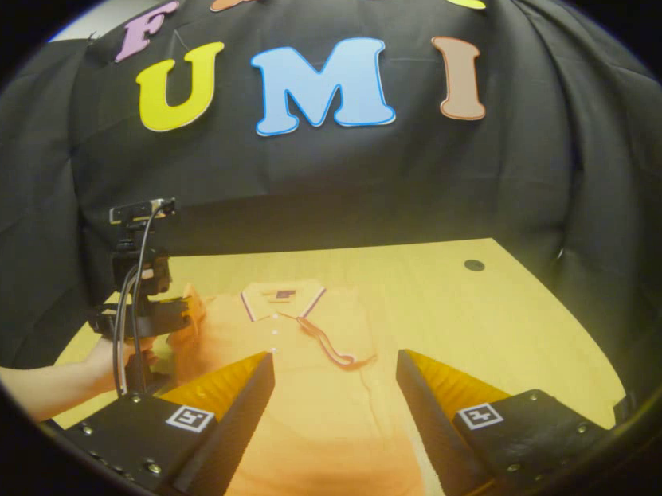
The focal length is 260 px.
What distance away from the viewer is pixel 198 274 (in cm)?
59.6

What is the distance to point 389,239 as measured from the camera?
0.681 m

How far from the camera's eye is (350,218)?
655 mm

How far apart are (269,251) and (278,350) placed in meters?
0.380

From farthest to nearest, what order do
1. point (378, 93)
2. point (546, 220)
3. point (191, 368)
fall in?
point (546, 220) > point (378, 93) > point (191, 368)

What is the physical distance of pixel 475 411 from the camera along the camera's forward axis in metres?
0.066

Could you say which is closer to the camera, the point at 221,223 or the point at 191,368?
the point at 191,368

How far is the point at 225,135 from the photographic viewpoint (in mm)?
560

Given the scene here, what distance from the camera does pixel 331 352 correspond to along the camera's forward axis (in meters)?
0.362

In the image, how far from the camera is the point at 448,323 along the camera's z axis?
0.396 meters

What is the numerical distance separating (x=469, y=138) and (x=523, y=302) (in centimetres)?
47.6

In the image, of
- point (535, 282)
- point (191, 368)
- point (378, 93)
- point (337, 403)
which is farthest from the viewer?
point (378, 93)

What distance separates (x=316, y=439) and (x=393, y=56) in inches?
33.85

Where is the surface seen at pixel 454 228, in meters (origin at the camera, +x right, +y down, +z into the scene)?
(0.349, -0.063, 0.662)

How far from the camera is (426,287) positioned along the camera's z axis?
1.621ft

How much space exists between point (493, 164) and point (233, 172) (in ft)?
2.302

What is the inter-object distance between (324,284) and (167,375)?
37.7cm

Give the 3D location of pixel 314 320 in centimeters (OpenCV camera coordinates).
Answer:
(-3.0, 14.5, 43.4)

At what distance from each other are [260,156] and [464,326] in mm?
617

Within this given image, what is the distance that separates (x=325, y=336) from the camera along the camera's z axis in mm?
387

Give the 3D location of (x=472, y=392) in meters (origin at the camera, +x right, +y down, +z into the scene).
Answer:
(0.065, 0.076, 0.087)

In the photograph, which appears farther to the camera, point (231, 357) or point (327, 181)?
point (327, 181)

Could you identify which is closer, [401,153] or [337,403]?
[337,403]
